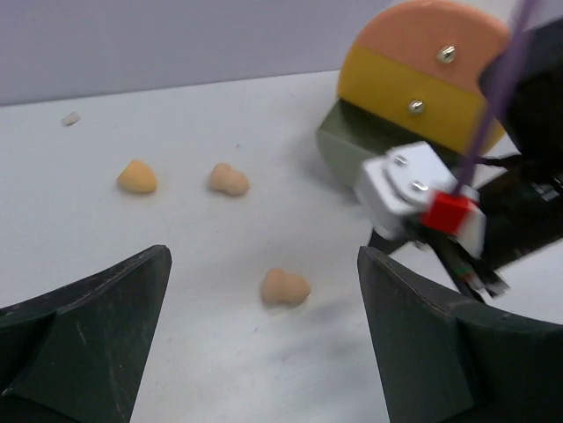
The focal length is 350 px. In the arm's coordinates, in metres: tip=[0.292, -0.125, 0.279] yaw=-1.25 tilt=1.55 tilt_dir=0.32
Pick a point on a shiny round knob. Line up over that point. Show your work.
Shiny round knob: at (446, 55)
Spot straight below the gripper: (232, 386)
Gap right in the image ≈ 0.212 m
Gap up in the image ≈ 0.314 m
Image right, in the arm's axes = (cos(yaw), sin(yaw)) = (cos(-1.25), sin(-1.25)) = (0.315, -0.949)
Image up, in the arm's axes = (-sin(yaw), cos(yaw)) = (0.949, 0.315)
Move = gap right × image right + gap up × image up = 0.212 × (0.315, -0.949) + 0.314 × (0.949, 0.315) = (0.365, -0.102) m
Target = tip + move = (0.292, -0.125) + (0.365, -0.102) = (0.657, -0.227) m
Distance to move = √(0.365² + (-0.102)²) = 0.379 m
Lined up to begin with (within 0.02 m)? 0.379 ≥ 0.02, so no
